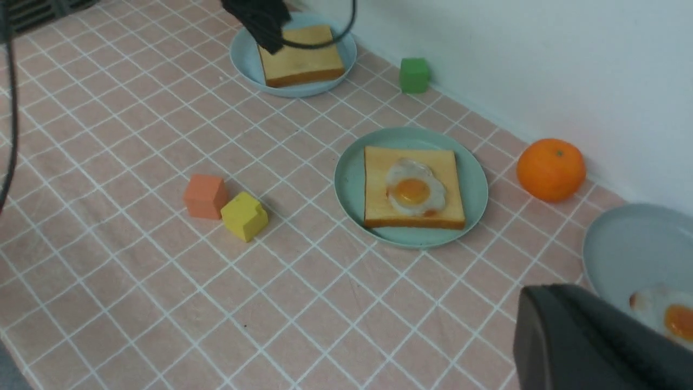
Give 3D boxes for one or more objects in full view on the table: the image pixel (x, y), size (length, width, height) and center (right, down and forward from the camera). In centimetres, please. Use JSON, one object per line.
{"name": "yellow block", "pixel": [244, 216], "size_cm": [3.9, 3.7, 3.5], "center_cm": [-11.3, 2.8, 55.3]}
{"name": "orange block", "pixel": [204, 196], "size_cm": [3.9, 3.7, 3.6], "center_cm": [-15.9, 0.5, 56.9]}
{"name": "orange fruit", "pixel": [550, 170], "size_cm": [6.7, 5.9, 5.9], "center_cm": [24.4, -2.2, 59.1]}

